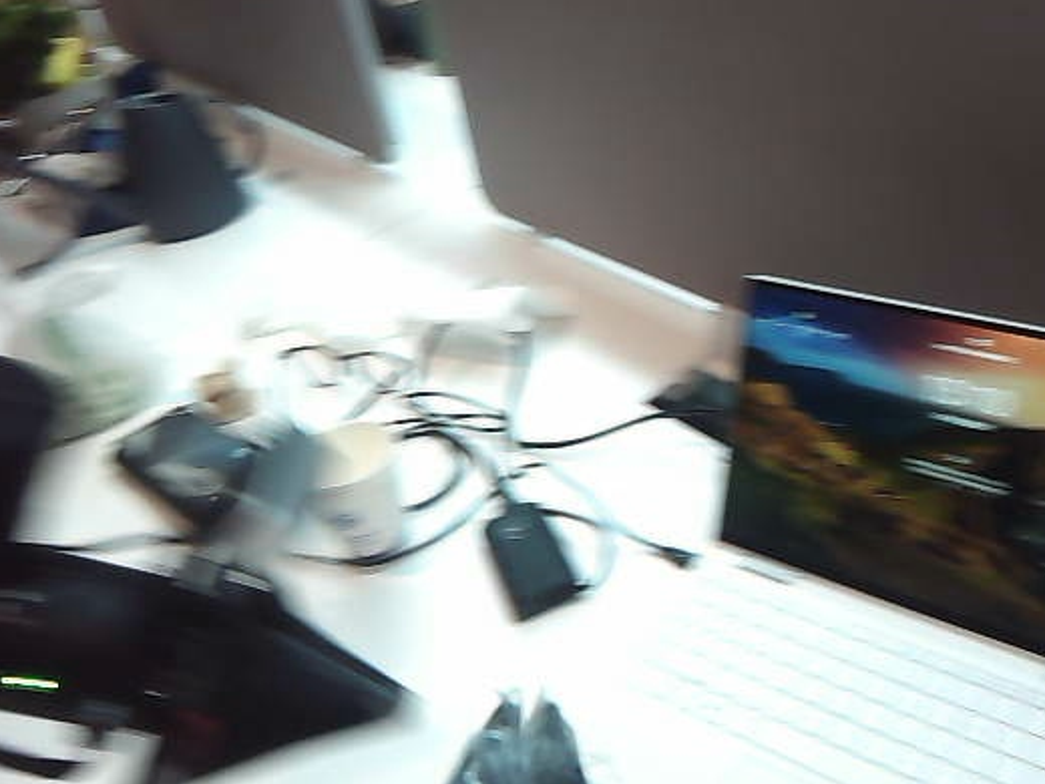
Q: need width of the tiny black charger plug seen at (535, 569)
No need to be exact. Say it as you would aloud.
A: five centimetres
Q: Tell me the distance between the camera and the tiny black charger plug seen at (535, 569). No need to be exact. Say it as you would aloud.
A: sixty-five centimetres
